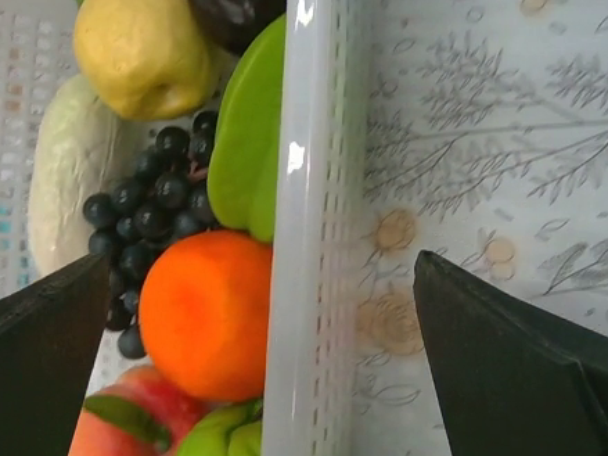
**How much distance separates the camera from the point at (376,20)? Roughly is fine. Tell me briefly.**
25 cm.

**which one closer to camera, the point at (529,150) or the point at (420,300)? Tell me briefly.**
The point at (420,300) is closest.

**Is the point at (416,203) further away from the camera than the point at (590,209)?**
yep

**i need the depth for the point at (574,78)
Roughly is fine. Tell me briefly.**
I'd say 20 cm.

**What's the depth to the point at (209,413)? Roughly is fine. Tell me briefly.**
About 23 cm.

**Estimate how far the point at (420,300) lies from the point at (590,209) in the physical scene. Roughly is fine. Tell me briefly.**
Close to 9 cm.

